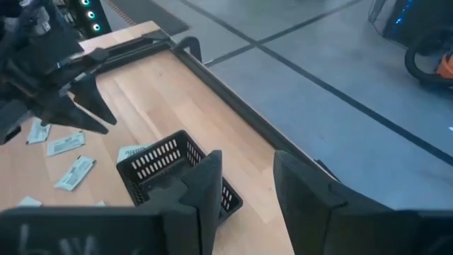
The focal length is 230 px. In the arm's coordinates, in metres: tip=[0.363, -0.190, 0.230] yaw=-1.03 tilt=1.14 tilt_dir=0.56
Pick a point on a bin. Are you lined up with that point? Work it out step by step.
Bin: at (170, 166)
Going straight down, the gripper lands: below the image
Error right in the image ≈ -0.109 m
Error up in the image ≈ 0.158 m
Image right, in the arm's axes = (cos(yaw), sin(yaw)) = (cos(-1.03), sin(-1.03)) = (0.515, -0.857)
Image up, in the arm's axes = (-sin(yaw), cos(yaw)) = (0.857, 0.515)
Move = error right × image right + error up × image up = -0.109 × (0.515, -0.857) + 0.158 × (0.857, 0.515) = (0.079, 0.175) m
New position = tip + move = (0.363, -0.190) + (0.079, 0.175) = (0.442, -0.015) m
Length of the move = √(0.079² + 0.175²) = 0.192 m
Lined up (within 0.02 m)? 0.192 ≥ 0.02, so no
